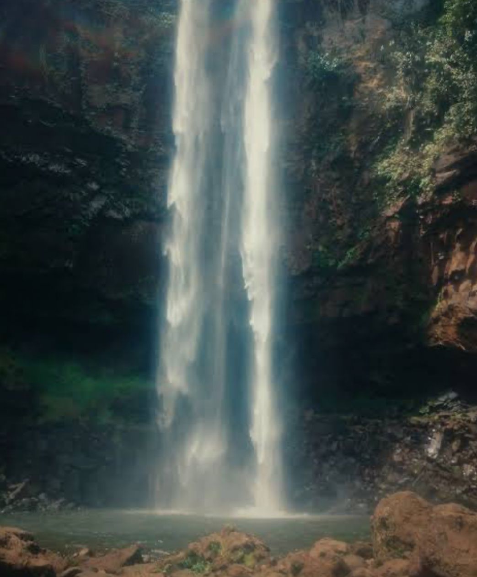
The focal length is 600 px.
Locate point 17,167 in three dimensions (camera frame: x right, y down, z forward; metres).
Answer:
(-7.58, -4.15, 20.53)

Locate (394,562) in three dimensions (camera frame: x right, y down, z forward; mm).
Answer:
(2115, 3706, 8117)

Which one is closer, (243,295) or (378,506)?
(378,506)

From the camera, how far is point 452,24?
1869cm

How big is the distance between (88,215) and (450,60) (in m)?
13.1

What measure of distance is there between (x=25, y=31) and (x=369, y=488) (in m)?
19.7

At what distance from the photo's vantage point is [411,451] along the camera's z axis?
19031 millimetres

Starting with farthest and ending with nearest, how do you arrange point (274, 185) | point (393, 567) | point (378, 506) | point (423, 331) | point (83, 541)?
point (274, 185), point (423, 331), point (83, 541), point (378, 506), point (393, 567)

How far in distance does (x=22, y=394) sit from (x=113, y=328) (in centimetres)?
403

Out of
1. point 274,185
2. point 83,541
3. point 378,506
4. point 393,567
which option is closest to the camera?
point 393,567

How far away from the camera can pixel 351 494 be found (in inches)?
746

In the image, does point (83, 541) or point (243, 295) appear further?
point (243, 295)

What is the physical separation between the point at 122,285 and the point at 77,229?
8.61ft

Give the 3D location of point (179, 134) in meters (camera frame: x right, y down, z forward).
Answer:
(-2.33, -6.02, 23.48)

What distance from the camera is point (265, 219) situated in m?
23.0

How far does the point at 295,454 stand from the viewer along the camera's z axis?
20484mm

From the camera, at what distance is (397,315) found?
20.1 metres

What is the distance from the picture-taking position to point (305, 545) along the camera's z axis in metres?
11.0

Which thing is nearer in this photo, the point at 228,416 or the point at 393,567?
the point at 393,567

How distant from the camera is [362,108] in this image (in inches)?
870

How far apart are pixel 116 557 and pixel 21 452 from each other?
38.9 ft

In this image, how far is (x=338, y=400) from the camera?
21.8 m

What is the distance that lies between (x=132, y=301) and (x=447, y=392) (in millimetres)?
11521
